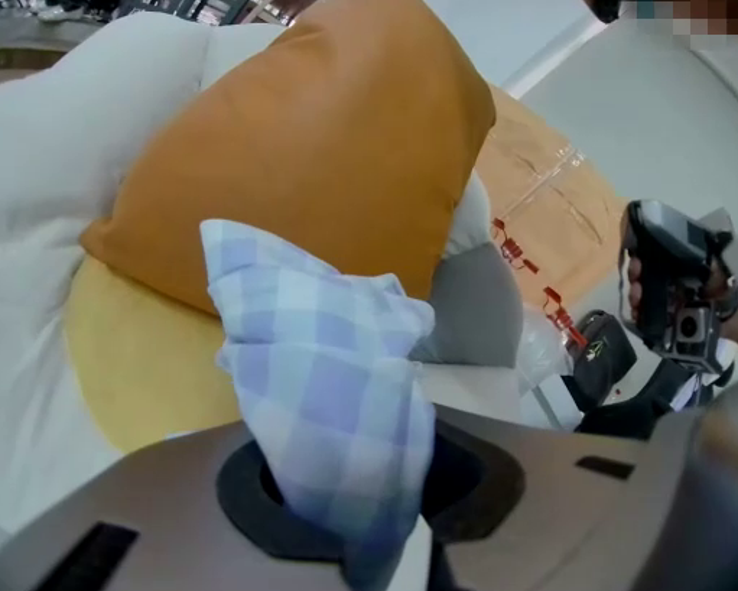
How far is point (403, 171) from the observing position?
18.1 cm

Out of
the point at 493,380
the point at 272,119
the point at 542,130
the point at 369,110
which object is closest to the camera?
the point at 272,119

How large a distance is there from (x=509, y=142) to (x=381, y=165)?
89.8cm

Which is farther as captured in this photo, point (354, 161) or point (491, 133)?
point (491, 133)

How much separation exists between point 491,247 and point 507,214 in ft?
1.495

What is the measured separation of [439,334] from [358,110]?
35.0 centimetres

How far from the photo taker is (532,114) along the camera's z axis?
0.603 m

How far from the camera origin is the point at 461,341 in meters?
0.372

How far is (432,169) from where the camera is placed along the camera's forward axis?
194 millimetres

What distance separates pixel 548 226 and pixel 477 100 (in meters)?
0.695

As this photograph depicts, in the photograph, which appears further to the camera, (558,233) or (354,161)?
(558,233)

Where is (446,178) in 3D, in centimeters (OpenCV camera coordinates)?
(8.3, -12.3, 20.6)

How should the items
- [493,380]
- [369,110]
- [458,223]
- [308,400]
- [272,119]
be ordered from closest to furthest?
[308,400], [272,119], [369,110], [493,380], [458,223]

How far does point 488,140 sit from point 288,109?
3.103 feet

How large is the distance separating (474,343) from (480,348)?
1.6 cm

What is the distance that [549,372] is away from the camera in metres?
0.496

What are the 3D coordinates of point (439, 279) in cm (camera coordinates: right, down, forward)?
(13.6, -3.0, 40.7)

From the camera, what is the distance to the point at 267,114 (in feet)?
0.400

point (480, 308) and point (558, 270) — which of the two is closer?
point (480, 308)

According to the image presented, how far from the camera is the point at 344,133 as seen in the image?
0.149 meters

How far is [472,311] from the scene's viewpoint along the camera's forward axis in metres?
0.375

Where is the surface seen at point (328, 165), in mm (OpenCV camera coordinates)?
(-31, -102, 154)

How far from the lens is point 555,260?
662mm
